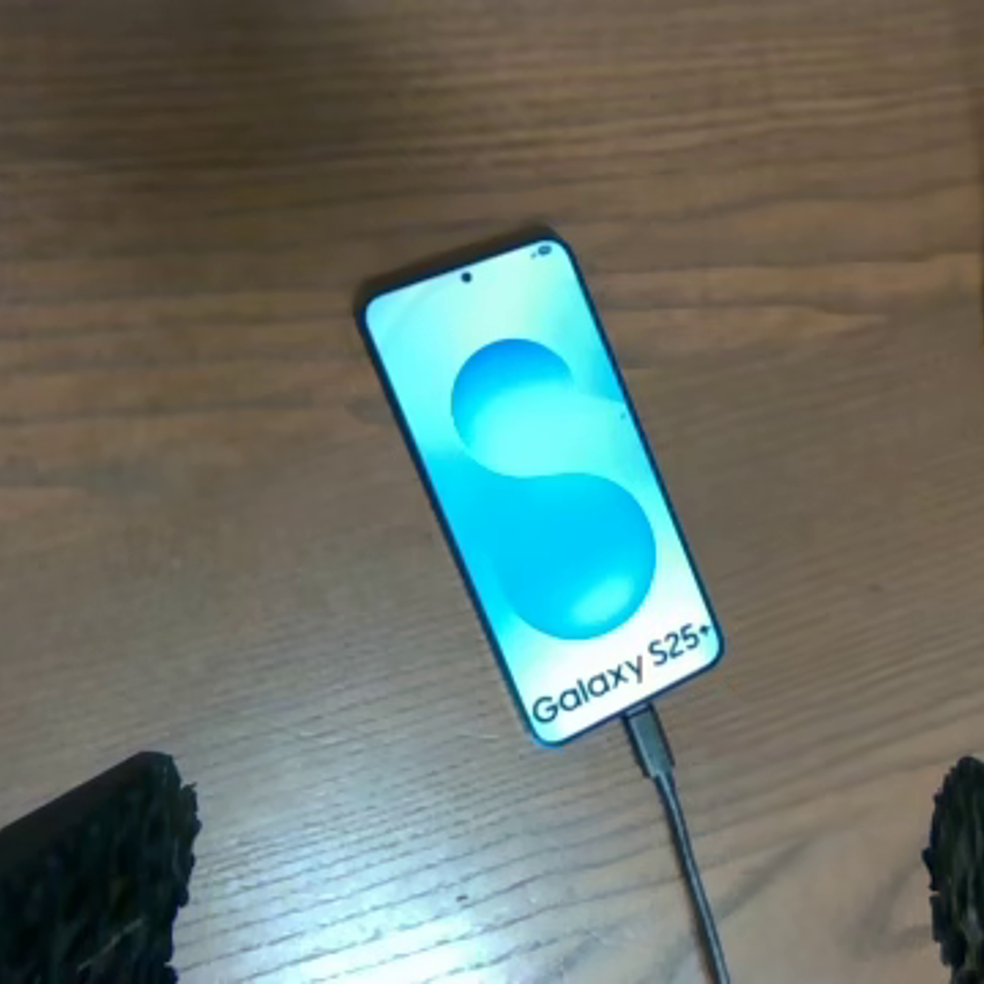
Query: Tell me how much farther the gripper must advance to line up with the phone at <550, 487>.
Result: 7.6 in
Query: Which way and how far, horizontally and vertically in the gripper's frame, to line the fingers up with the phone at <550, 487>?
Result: 0.2 in left, then 2.2 in down
